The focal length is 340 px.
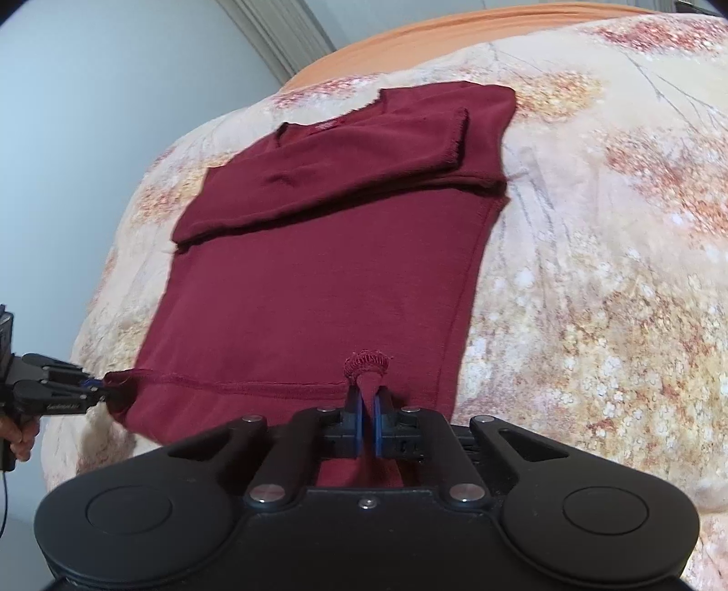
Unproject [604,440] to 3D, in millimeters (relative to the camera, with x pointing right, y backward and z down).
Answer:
(122, -137, 66)

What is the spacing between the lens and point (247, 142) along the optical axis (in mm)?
512

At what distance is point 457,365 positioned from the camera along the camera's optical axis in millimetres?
196

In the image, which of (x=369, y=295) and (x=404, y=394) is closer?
(x=404, y=394)

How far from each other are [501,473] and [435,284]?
6.84 inches

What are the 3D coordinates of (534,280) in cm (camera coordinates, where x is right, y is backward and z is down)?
(10.5, -19.8, -2.1)

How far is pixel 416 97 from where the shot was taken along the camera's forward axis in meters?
0.341

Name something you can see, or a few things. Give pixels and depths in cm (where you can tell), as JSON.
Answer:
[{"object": "shirt", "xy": [334, 288], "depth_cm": 26.9}, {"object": "pale wall", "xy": [91, 113]}]

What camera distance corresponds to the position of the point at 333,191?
304 mm

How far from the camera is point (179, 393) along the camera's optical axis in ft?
0.968

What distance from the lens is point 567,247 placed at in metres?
0.198

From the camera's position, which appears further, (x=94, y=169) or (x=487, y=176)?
(x=94, y=169)

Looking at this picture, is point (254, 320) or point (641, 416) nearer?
point (641, 416)

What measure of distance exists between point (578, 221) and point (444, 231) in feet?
0.335

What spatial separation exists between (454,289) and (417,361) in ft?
0.181

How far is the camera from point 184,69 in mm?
1396

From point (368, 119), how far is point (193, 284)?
0.294 m

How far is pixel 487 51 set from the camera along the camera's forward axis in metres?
0.380
